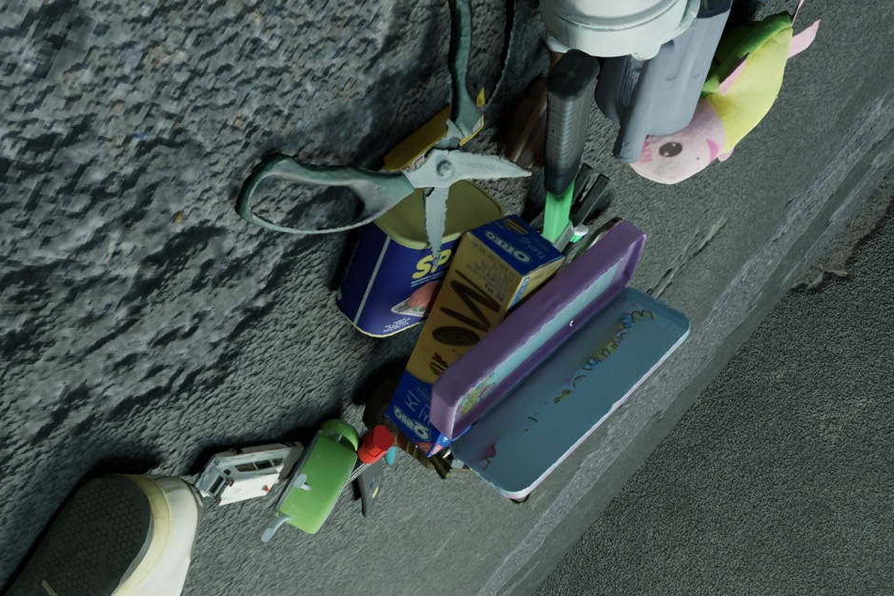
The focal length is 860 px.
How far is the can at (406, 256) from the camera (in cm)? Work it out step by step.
Edge pixels: (472, 182), (358, 330)
Physical span parallel to the image plane: about 13.8 cm
Span in pixels = sqrt((472 - 358)^2 + (330 - 182)^2) = 187 px
Depth = focal length * physical span / span in pixels = 860 * 13.8 / 187 = 63.5 cm
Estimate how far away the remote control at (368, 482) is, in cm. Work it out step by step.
Edge pixels: (379, 458), (364, 517)
Physical span parallel to the image plane: about 6.5 cm
Span in pixels = sqrt((379 - 364)^2 + (517 - 458)^2) = 61 px
Depth = focal length * physical span / span in pixels = 860 * 6.5 / 61 = 91.6 cm
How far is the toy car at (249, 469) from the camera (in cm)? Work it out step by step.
Edge pixels: (194, 482), (296, 462)
Physical span parallel to the image plane: about 8.4 cm
Span in pixels = sqrt((296 - 194)^2 + (482 - 462)^2) = 104 px
Depth = focal length * physical span / span in pixels = 860 * 8.4 / 104 = 69.5 cm
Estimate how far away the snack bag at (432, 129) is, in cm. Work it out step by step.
Edge pixels: (380, 168), (483, 115)
Physical span parallel to the image plane: about 7.9 cm
Span in pixels = sqrt((483 - 380)^2 + (168 - 115)^2) = 116 px
Depth = focal length * physical span / span in pixels = 860 * 7.9 / 116 = 58.6 cm
